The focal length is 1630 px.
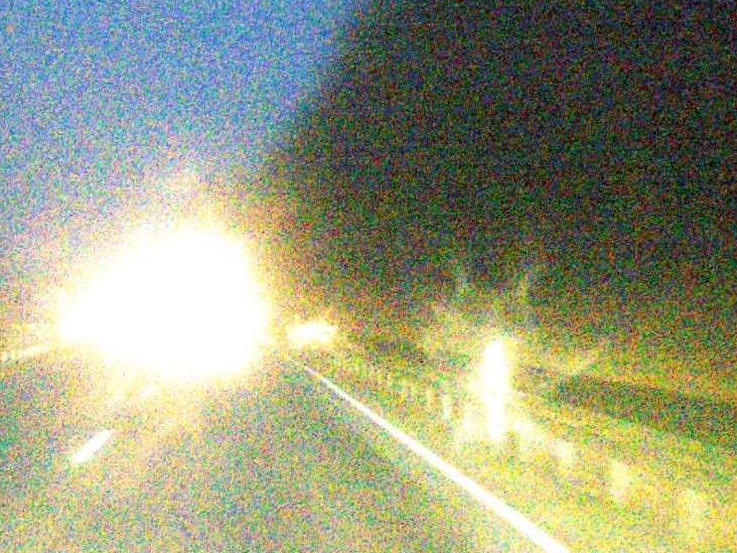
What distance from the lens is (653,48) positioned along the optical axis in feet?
81.3

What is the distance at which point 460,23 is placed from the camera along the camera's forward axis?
3488 centimetres

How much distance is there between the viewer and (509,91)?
3658 cm

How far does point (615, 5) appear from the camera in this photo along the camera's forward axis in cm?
2520

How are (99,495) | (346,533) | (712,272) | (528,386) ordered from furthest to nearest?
(528,386) > (712,272) > (99,495) > (346,533)

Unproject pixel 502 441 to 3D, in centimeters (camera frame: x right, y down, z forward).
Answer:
(143, 170, 1755)

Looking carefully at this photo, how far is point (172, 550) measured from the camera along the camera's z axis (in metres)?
9.87

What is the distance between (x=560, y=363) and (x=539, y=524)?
33.3ft

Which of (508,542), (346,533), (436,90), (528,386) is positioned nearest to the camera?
(508,542)

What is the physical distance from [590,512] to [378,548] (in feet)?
7.18

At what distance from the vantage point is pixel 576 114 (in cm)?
3044

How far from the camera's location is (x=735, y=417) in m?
13.9

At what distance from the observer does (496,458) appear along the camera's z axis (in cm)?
1615

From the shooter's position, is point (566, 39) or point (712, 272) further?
point (566, 39)

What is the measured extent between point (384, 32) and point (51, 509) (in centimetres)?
2750

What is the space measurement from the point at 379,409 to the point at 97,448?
839 cm

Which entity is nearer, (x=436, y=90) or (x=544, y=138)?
(x=544, y=138)

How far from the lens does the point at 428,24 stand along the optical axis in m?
35.1

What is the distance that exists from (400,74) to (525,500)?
31.8m

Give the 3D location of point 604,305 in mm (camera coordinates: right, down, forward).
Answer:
(3100, 368, 21642)

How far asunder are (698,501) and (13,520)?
5265mm

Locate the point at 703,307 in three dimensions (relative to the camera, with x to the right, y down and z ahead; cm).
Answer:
(356, 32, 1755)
